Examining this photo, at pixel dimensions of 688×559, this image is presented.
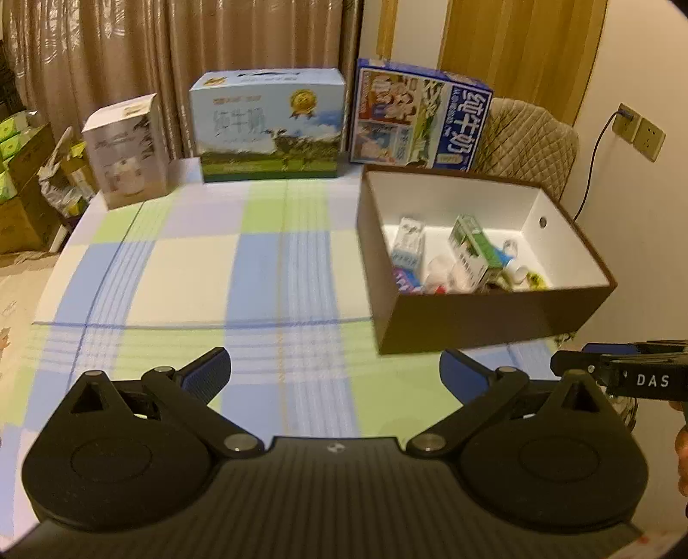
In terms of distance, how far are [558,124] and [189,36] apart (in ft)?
4.743

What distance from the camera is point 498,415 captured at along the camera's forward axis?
0.228 ft

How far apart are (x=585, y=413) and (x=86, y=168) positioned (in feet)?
4.098

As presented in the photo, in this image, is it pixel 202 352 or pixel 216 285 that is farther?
pixel 216 285

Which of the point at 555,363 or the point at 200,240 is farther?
the point at 200,240

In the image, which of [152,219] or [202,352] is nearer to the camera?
[202,352]

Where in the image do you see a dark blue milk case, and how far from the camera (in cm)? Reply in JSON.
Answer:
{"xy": [419, 116], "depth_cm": 58.3}

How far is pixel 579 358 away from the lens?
166 millimetres

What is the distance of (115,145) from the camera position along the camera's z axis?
1.426ft

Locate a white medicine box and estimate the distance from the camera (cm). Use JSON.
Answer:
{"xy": [406, 241], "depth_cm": 43.4}

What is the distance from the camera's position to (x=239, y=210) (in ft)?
1.769

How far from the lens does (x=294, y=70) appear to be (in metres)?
0.527

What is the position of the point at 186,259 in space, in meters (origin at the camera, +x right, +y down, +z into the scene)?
(-0.228, -0.021, 0.452)

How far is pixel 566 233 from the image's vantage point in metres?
0.428

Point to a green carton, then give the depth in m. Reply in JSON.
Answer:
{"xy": [475, 247], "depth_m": 0.438}

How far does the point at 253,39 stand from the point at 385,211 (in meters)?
1.222

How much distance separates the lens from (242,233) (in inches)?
19.66

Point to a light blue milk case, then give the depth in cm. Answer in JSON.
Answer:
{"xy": [267, 125], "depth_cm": 52.4}

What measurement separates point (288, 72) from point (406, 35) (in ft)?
1.497

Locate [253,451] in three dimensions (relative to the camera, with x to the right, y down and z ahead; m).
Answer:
(-0.017, 0.037, 0.057)

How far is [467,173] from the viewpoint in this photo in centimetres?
46.5
